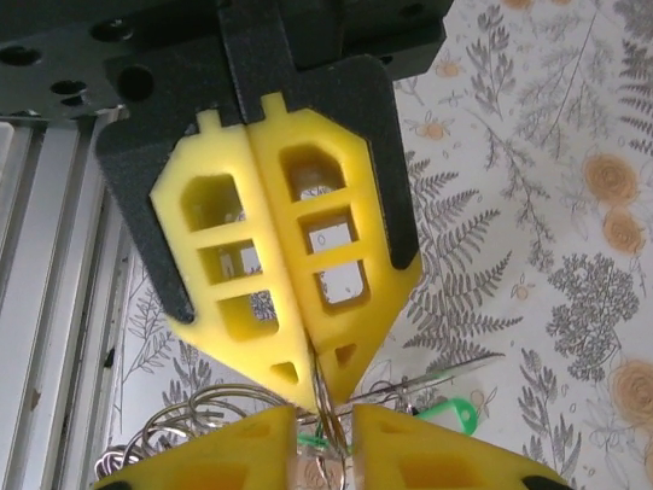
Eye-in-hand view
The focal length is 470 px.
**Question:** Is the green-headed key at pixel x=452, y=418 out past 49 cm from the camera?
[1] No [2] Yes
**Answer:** 1

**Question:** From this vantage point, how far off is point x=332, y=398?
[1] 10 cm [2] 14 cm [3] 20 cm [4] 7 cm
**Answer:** 1

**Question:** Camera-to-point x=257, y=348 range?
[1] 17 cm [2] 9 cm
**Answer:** 2

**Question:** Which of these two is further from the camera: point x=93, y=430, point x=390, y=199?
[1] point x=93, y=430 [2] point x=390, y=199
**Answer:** 1

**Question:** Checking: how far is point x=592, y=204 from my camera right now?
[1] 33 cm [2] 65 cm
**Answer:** 1

